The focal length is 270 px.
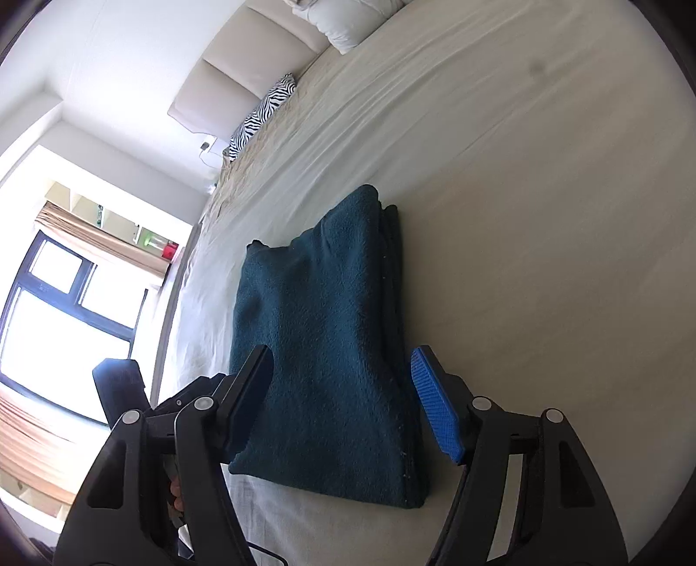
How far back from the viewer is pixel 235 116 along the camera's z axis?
1.512 m

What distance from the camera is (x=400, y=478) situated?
5.28 inches

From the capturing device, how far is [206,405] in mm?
70

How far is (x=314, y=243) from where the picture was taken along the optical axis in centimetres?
29.6

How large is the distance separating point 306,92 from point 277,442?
1.159 m

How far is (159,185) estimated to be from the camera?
191.8 centimetres

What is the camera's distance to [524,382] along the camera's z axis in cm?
12.6

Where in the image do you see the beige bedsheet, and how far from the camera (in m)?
(543, 217), 0.149 m

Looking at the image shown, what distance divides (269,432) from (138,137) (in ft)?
8.589

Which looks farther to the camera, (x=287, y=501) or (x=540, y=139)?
(x=287, y=501)

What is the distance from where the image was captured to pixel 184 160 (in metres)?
1.938

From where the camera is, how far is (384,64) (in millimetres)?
448

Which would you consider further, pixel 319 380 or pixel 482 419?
pixel 319 380

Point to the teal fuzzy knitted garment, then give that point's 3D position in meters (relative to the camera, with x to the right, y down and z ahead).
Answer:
(330, 348), at (-0.009, 0.056, 0.220)

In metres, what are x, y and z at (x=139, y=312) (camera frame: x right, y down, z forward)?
(-2.127, 0.327, 2.241)

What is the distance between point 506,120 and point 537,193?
0.321 ft

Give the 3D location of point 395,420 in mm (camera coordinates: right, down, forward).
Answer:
(35, 91, 157)

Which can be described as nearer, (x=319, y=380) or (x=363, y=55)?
(x=319, y=380)

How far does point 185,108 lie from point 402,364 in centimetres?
215.3
